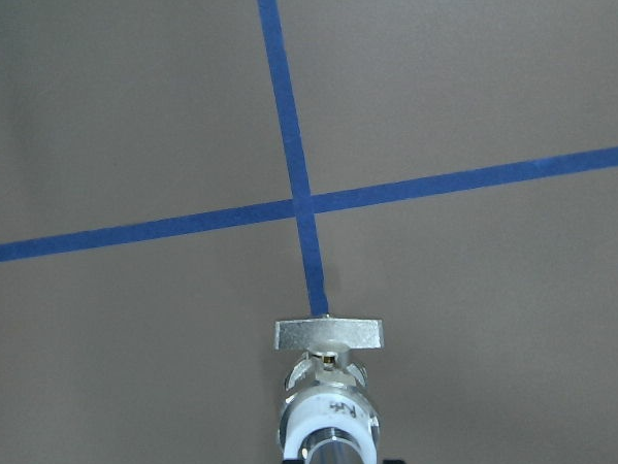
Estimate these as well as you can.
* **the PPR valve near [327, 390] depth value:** 18.4 centimetres
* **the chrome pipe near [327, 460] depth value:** 15.6 centimetres
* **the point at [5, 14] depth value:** 25.2 centimetres
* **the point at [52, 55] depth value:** 25.3 centimetres
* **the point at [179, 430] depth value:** 26.8 centimetres
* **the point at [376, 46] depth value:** 24.6 centimetres
